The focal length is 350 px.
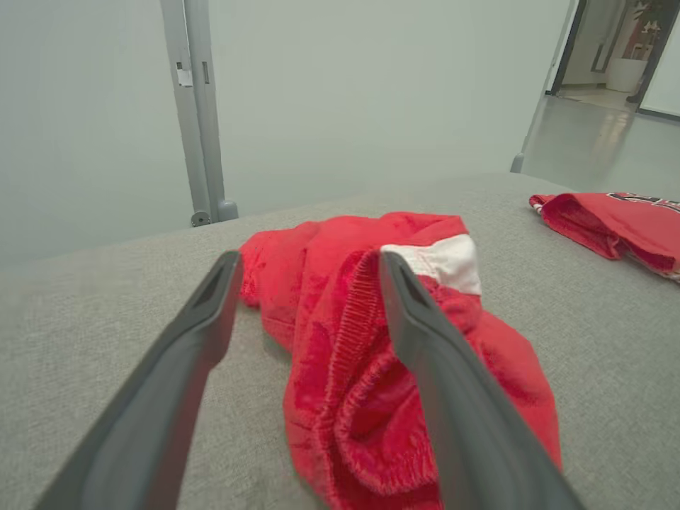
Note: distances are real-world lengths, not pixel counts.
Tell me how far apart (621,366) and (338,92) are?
65.5 cm

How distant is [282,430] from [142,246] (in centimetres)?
24.2

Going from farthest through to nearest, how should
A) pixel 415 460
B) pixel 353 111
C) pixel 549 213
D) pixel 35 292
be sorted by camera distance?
1. pixel 353 111
2. pixel 549 213
3. pixel 35 292
4. pixel 415 460

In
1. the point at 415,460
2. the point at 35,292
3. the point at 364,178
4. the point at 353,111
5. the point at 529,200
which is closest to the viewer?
the point at 415,460

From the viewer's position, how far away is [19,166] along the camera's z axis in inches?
18.45

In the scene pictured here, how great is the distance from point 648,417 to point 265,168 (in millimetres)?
664

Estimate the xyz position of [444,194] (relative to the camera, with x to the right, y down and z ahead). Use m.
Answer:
(0.142, -0.083, 0.489)

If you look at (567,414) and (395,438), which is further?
(567,414)

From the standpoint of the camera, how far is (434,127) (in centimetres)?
91.0

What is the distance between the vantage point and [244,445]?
17.4 centimetres

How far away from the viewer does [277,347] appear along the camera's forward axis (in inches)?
8.93

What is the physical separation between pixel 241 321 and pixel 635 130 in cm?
391.8

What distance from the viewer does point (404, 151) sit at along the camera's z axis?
89.9 cm

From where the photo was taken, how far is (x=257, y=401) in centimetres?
19.5

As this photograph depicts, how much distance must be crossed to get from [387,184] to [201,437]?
82.5 centimetres

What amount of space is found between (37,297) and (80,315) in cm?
5.1

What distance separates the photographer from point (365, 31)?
2.239ft

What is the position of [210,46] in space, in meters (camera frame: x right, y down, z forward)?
(-0.218, -0.354, 0.548)

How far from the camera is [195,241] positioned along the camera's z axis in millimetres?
338

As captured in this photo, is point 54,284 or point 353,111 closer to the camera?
point 54,284

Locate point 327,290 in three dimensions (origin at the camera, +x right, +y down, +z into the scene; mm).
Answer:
(-6, 17, 165)

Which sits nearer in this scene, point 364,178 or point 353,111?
point 353,111

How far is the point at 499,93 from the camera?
0.971 metres
